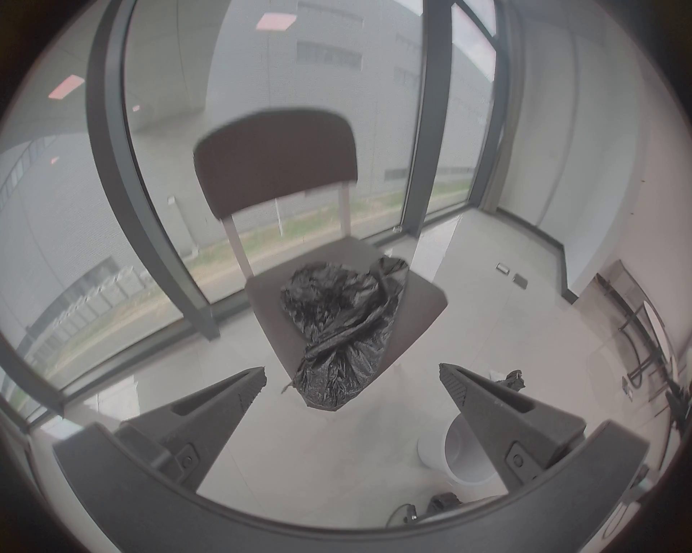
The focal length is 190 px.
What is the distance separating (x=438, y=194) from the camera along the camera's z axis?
1.54 meters

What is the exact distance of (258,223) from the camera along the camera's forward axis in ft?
2.51

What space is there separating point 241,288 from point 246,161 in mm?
741

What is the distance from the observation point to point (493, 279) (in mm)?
1089

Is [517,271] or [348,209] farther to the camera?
[517,271]

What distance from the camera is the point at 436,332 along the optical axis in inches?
32.21

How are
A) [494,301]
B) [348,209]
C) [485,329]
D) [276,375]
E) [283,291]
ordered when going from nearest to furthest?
[283,291] → [348,209] → [276,375] → [485,329] → [494,301]

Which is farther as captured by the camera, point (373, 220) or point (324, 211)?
point (373, 220)

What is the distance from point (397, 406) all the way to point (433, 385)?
0.17 metres

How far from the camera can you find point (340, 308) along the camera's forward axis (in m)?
0.33

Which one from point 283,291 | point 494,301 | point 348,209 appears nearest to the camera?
point 283,291

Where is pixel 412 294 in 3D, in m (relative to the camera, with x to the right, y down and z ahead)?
(0.151, 0.038, 0.406)

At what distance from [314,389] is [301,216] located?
0.81 m

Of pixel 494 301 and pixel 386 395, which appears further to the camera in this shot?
pixel 494 301

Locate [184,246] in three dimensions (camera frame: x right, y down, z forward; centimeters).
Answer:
(-64.8, -12.6, 60.4)

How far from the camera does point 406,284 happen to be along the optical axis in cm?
43.1

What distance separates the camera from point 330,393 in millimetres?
255

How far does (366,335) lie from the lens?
31.0 cm

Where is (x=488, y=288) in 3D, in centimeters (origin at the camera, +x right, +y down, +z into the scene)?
(93.1, 7.1, 102.9)

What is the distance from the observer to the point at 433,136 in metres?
0.90

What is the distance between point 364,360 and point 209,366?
2.492 feet

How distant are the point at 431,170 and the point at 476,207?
5.094 ft

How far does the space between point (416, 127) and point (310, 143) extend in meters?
1.04
